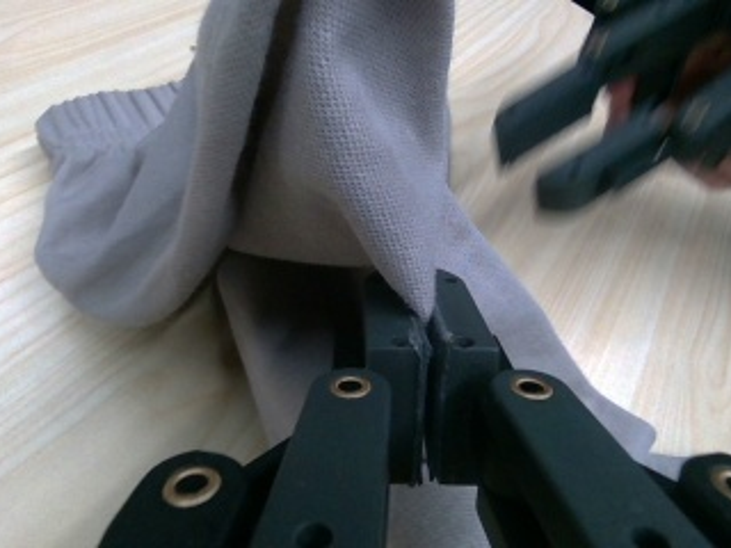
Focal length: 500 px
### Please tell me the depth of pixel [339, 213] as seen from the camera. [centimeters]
9.3 centimeters

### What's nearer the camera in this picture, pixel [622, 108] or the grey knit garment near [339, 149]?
the grey knit garment near [339, 149]

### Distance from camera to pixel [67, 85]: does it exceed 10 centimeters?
yes

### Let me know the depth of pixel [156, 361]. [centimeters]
16.6 centimeters

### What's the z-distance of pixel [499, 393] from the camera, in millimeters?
70 millimeters

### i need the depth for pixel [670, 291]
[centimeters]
26.0 centimeters

